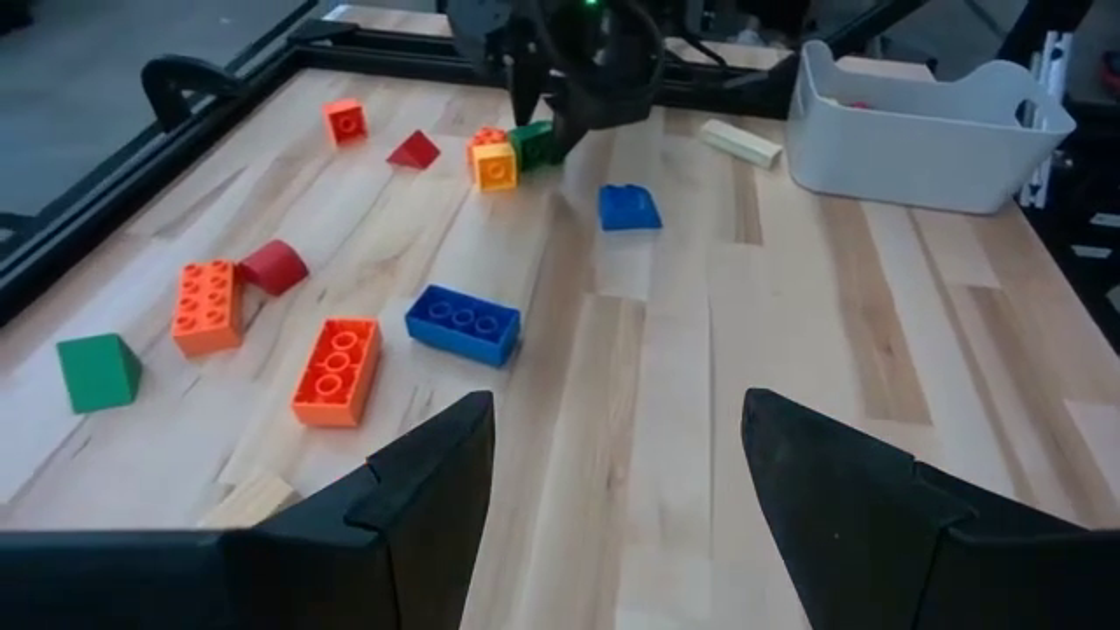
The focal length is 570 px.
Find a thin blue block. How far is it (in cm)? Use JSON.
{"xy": [457, 322], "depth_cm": 34.6}
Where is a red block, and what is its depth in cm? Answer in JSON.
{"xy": [273, 268], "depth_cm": 38.2}
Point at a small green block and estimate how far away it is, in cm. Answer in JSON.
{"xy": [102, 368], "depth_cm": 31.7}
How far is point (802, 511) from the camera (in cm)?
8.4
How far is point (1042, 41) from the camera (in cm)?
49.8
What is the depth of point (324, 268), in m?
0.41
